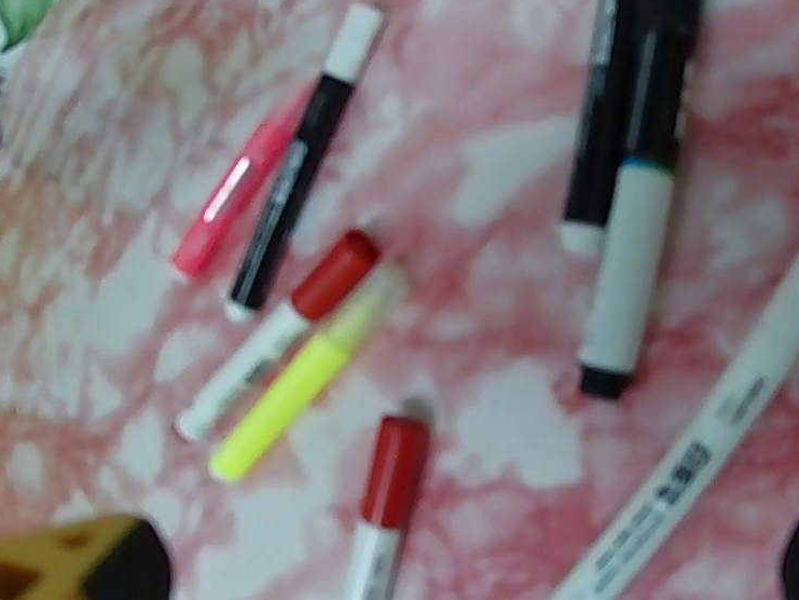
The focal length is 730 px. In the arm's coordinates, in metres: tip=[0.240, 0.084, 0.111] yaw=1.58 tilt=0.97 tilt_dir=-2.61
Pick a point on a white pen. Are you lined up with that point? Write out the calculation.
White pen: at (702, 433)
Going straight down, the gripper lands at: (727, 506)
Error right in the image ~ -0.002 m
Error up in the image ~ 0.020 m
Image right, in the arm's axes = (cos(yaw), sin(yaw)) = (cos(1.58), sin(1.58)) = (-0.009, 1.000)
Image up, in the arm's axes = (-sin(yaw), cos(yaw)) = (-1.000, -0.009)
Move = error right * image right + error up * image up = -0.002 * (-0.009, 1.000) + 0.020 * (-1.000, -0.009) = (-0.020, -0.002) m
Target = tip + move = (0.240, 0.084) + (-0.020, -0.002) = (0.220, 0.082) m
Distance to move = sqrt((-0.020)**2 + (-0.002)**2) = 0.02010 m
Lined up (within 0.02 m)? 0.02010 >= 0.02, so no
